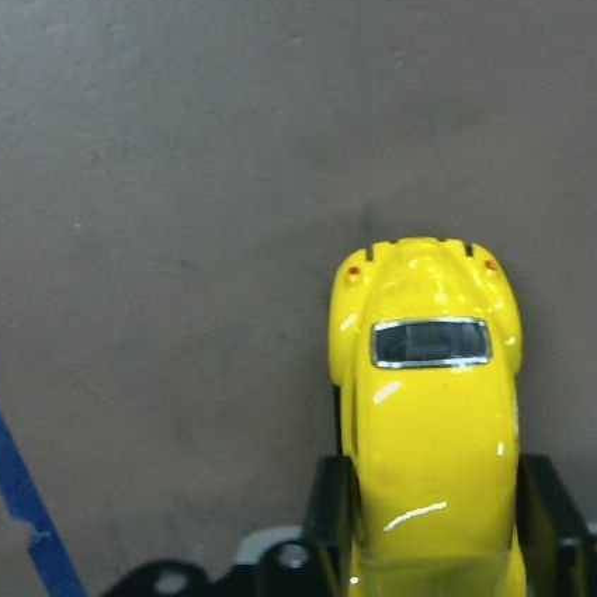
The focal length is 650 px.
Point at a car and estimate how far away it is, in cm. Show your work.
Position in the image: (426, 322)
Endpoints: (341, 418), (516, 416)
Apparent size = sqrt((516 - 341)**2 + (418 - 416)**2) = 175 px
Real size ~ 4.0 cm
Distance from the camera = focal length * real size / apparent size = 650 * 4.0 / 175 = 14.9 cm
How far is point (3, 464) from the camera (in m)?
0.18
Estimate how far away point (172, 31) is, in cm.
16.4
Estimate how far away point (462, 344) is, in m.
0.14
